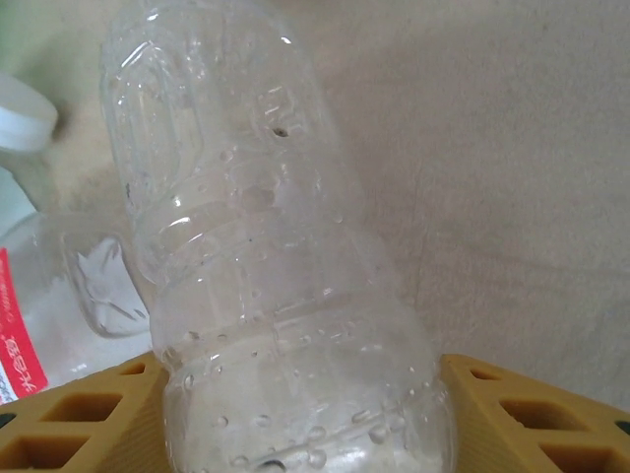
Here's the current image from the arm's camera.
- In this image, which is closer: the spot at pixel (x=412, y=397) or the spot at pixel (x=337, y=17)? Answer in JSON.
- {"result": "spot at pixel (x=412, y=397)"}
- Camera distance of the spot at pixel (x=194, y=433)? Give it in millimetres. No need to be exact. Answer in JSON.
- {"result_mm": 68}
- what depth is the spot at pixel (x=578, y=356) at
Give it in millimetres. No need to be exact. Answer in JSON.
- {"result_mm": 106}
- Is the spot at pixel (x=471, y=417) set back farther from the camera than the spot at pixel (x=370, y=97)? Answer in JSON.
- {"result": false}
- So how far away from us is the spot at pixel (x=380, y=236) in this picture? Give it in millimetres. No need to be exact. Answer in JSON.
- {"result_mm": 127}
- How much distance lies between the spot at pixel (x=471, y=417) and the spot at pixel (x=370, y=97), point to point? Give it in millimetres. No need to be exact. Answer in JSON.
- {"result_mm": 99}
